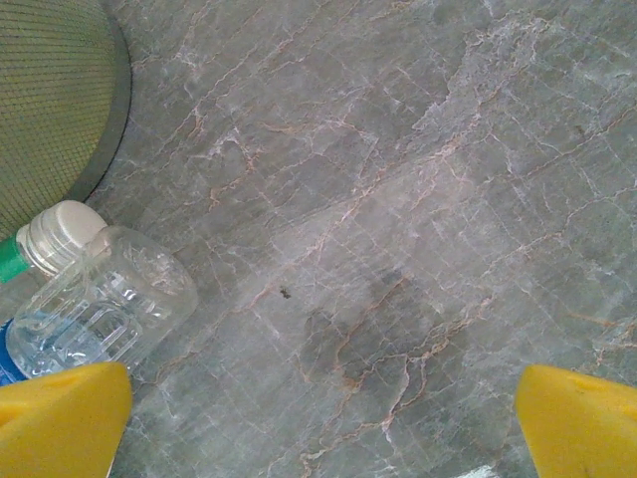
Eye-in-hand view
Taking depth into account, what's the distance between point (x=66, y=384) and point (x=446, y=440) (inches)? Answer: 7.3
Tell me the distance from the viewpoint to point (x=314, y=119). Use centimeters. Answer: 23.8
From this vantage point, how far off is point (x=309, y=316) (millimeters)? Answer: 222
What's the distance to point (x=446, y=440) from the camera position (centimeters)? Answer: 20.0
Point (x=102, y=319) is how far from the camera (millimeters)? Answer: 183
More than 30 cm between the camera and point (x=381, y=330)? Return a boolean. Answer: false
